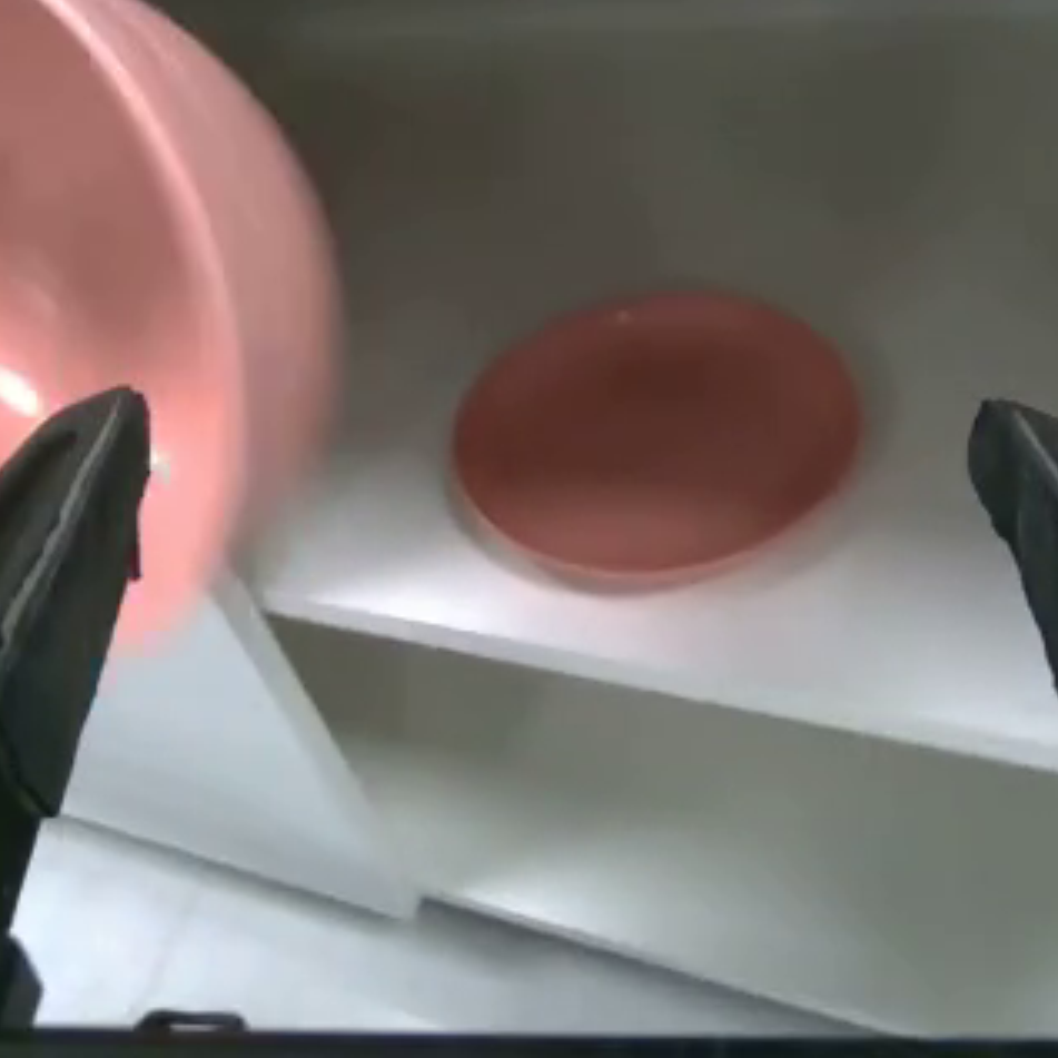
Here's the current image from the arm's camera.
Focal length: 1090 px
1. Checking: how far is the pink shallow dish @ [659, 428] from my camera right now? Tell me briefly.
It's about 18.2 inches away.
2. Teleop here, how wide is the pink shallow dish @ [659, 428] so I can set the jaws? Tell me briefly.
Looks like 6.5 inches.
